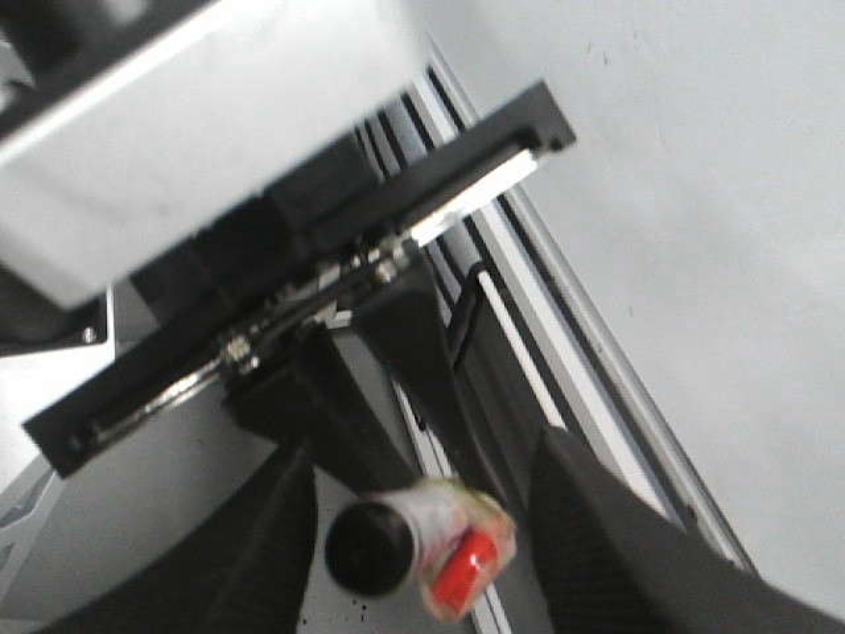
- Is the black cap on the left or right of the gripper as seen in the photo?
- Left, that's it.
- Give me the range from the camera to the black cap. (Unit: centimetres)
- It's 10.7 centimeters away.
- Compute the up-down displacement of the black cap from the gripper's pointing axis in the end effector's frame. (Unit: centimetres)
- About 0.3 centimeters down.
